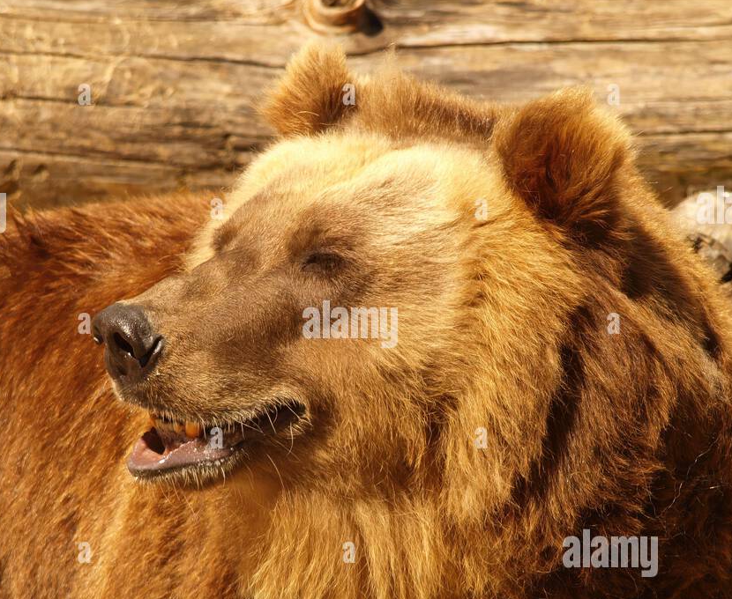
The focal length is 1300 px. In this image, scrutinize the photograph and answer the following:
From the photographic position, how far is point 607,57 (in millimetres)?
5264

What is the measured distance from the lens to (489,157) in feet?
10.3

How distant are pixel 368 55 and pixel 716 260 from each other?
1658 mm

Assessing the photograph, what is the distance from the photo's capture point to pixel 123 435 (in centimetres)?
352

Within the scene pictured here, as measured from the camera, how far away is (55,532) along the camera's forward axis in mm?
3536

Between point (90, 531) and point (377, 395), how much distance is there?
108 centimetres

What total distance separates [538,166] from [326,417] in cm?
74

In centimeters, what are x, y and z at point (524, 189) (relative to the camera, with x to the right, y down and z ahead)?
(36, -25, 302)

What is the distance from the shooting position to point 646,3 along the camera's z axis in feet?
17.8

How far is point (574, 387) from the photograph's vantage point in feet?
9.52

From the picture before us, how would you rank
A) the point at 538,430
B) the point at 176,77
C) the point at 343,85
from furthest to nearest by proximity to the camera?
1. the point at 176,77
2. the point at 343,85
3. the point at 538,430

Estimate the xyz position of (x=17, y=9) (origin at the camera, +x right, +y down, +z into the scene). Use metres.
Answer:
(-1.31, -1.09, 4.95)

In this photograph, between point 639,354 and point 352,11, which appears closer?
point 639,354

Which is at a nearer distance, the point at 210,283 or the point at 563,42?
the point at 210,283

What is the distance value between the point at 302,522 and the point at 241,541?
17 centimetres

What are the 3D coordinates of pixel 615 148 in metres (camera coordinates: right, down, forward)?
(0.56, -0.34, 2.93)

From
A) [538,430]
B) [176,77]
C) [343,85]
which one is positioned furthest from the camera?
[176,77]

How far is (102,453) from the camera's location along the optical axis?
3.53 m

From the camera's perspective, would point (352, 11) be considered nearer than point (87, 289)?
No

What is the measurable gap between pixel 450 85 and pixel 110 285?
1.99 m

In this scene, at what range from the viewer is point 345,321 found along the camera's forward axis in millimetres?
2913

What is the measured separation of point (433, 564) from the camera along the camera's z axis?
2866mm

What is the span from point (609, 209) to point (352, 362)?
684 millimetres
